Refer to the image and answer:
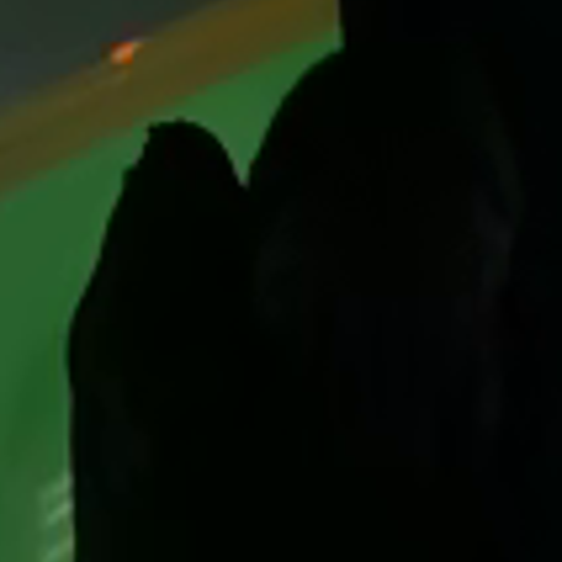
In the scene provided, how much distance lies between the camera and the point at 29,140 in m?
0.35

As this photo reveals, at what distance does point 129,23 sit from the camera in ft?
0.90

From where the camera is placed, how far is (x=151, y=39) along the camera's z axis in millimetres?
301

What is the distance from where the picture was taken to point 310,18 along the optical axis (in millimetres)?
387

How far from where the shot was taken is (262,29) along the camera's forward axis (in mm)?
367

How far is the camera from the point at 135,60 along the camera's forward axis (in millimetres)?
317

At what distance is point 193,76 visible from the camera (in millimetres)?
385

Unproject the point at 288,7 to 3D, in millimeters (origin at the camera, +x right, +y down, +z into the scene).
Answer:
(5, -90, 351)

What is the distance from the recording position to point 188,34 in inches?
12.51

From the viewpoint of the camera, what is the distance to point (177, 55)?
1.101 feet
